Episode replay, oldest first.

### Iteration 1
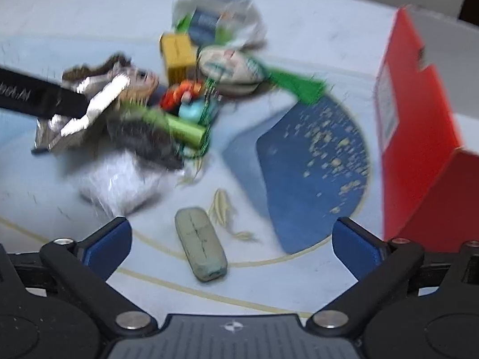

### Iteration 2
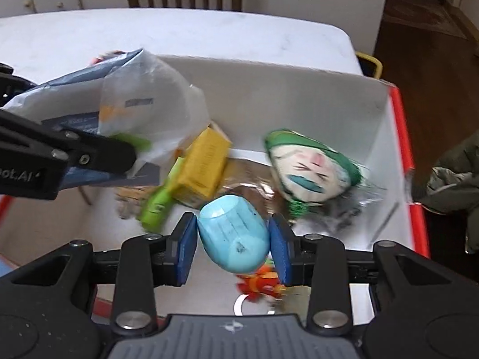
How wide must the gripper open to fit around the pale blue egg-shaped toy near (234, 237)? Approximately 35 millimetres
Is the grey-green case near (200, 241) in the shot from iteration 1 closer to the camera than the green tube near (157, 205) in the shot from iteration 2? Yes
